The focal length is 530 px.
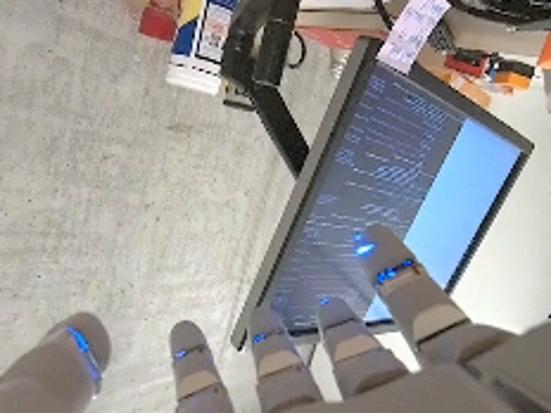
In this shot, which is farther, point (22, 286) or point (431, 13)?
point (22, 286)

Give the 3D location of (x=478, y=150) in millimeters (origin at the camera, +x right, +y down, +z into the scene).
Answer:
(298, -72, 892)

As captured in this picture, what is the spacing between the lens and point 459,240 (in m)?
1.005

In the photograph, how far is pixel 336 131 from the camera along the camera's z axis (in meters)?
0.621

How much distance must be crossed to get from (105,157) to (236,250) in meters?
0.635

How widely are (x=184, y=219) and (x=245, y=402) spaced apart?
0.899 meters

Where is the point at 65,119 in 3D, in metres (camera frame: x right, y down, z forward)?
(-0.457, -0.172, 1.099)

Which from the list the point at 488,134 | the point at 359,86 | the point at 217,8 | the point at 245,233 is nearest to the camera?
the point at 359,86

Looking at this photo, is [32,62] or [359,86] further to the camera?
[32,62]

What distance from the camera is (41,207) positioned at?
3.578 feet

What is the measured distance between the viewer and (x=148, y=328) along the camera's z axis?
1.465 metres

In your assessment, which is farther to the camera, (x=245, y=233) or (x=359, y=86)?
(x=245, y=233)

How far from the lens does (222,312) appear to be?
1.759 m

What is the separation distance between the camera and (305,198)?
63.3 cm

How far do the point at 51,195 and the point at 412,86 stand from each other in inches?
30.87

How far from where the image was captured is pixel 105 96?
1.175 m

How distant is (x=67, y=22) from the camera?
1057mm

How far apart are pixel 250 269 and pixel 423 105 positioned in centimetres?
119.6

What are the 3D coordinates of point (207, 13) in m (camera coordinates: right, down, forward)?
(-0.137, -0.332, 1.033)

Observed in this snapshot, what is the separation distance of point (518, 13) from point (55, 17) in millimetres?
797

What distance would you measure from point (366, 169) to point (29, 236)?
75.8cm

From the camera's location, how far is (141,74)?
1248mm

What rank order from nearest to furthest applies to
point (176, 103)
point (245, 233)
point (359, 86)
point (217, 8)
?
point (359, 86) < point (217, 8) < point (176, 103) < point (245, 233)
